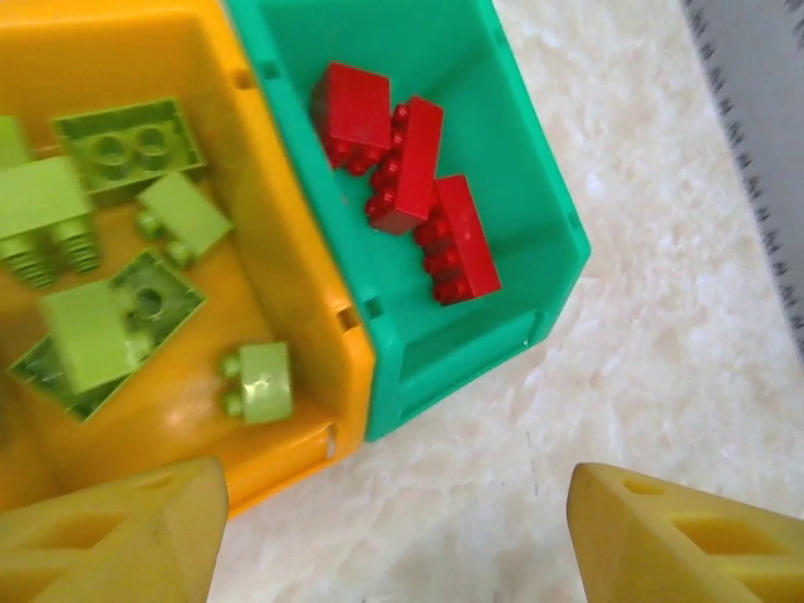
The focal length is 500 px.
The green container seen at (442, 50): how far above or below the gripper axis, as the wrist camera sees it in mm?
78 mm up.
how much further does the gripper need to advance to be level with the green container seen at (442, 50)
Give it in mm.
203 mm.
Does the lime green lego seen at (177, 210) sit on the left-hand side of the gripper in this picture? (Y/N)
Y.
Does the green container seen at (442, 50) lie left or right of the jaws?
Right.
How far are you from the red lego seen at (400, 204)? Measure from the fingertips. Give it in mm.
164 mm.
Camera distance of the lime green lego seen at (177, 210) in mm?
193 mm.
